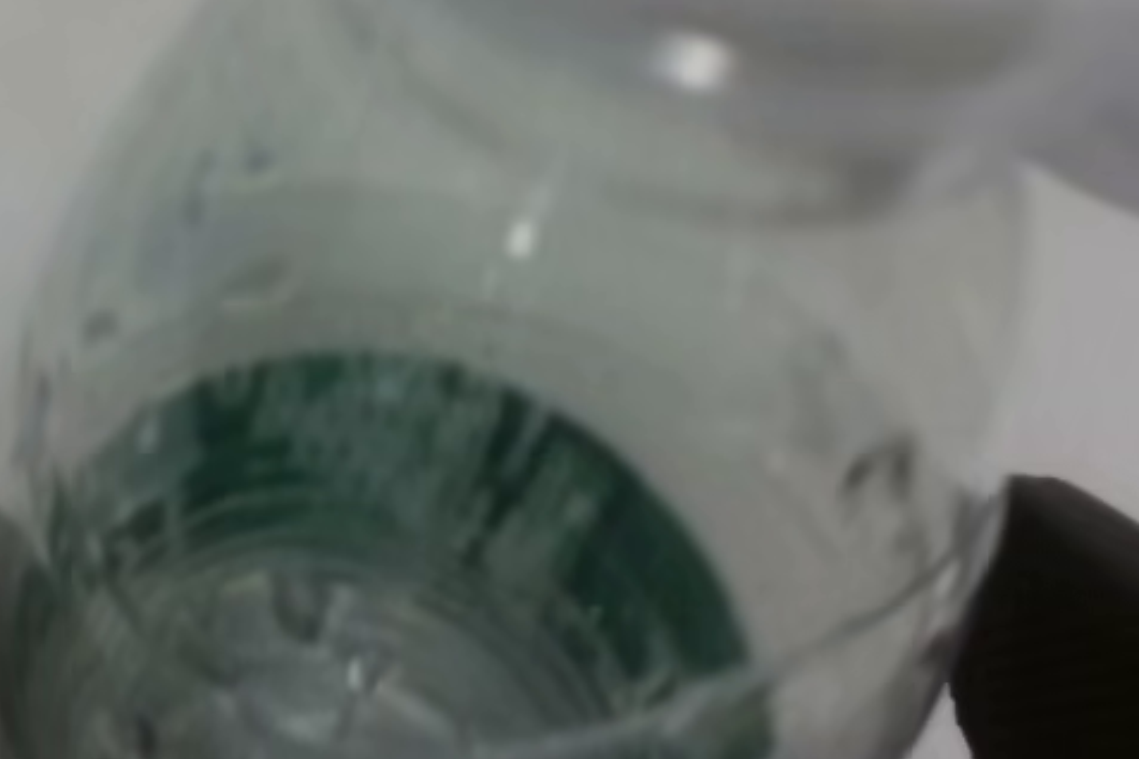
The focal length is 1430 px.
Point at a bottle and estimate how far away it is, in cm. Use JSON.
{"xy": [507, 208], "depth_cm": 24.5}
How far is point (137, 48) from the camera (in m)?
0.261
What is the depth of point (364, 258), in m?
0.231
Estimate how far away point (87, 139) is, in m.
0.244
